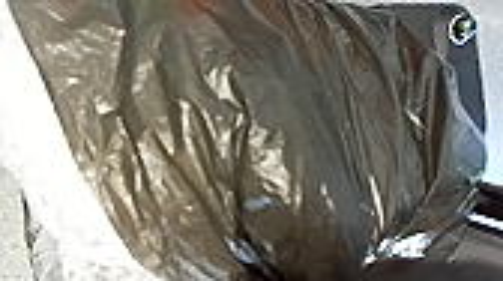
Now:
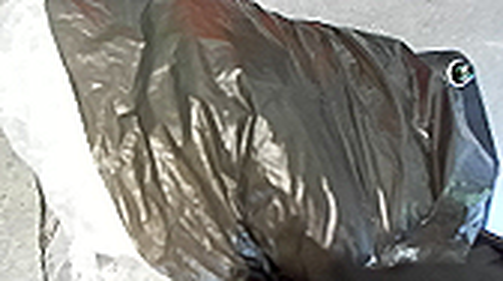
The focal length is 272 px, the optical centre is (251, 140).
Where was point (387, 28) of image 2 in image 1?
out of view
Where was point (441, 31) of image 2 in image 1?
out of view
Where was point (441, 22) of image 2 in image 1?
out of view
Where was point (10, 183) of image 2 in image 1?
out of view
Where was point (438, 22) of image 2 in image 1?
out of view
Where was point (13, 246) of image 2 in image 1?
out of view
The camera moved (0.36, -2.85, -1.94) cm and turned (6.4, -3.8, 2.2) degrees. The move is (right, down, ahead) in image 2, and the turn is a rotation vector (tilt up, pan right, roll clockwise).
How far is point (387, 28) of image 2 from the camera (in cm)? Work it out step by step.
Same point in image 1: out of view, so can't triangulate
Estimated depth: about 86.0 cm
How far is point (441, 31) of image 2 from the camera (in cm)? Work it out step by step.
Same point in image 1: out of view, so can't triangulate
Estimated depth: about 91.1 cm
